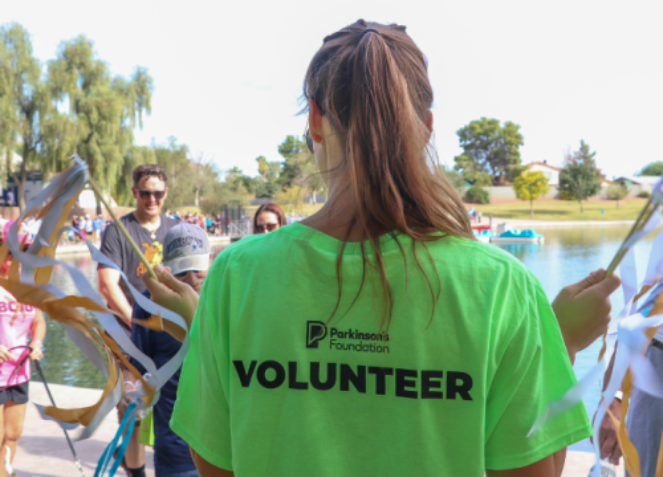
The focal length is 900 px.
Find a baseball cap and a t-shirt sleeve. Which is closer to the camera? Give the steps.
Baseball cap: pixel (186, 248), depth ≈ 224.8 cm
T-shirt sleeve: pixel (207, 375), depth ≈ 131.6 cm
Comparison: 131.6 < 224.8
Closer: t-shirt sleeve
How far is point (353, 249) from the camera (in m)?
1.257
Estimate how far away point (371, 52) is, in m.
1.279
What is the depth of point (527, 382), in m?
1.248
